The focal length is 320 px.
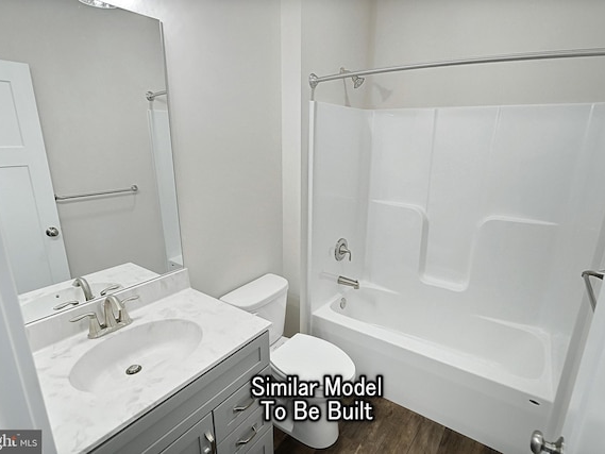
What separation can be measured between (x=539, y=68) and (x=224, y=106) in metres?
1.84

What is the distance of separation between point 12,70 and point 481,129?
2244 mm

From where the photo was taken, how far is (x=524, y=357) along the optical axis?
197 centimetres

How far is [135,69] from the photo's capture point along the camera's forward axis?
123 cm

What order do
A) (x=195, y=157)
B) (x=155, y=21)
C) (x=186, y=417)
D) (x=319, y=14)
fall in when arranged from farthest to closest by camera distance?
(x=319, y=14) → (x=195, y=157) → (x=155, y=21) → (x=186, y=417)

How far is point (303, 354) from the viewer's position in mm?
1712

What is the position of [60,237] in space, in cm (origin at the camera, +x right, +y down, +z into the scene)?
(-85, 4, 113)

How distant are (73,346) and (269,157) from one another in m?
1.24

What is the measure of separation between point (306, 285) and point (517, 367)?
1.41m

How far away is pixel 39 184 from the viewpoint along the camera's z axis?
106 cm

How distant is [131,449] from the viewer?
33.3 inches

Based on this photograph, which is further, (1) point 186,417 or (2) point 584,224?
(2) point 584,224

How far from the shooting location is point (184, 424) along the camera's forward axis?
979mm

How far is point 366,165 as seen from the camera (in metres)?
2.41

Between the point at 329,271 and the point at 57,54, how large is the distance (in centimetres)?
176

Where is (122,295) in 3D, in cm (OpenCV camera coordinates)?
(-72, 27, 128)

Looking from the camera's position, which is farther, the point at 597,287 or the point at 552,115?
the point at 552,115

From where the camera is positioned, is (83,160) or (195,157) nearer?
(83,160)

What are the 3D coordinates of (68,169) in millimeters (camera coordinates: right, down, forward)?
(-807, -198, 1115)

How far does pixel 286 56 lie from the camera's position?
5.73ft

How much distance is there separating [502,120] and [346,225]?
3.85 feet

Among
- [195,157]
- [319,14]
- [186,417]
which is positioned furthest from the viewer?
[319,14]

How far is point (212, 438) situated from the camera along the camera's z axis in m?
1.07
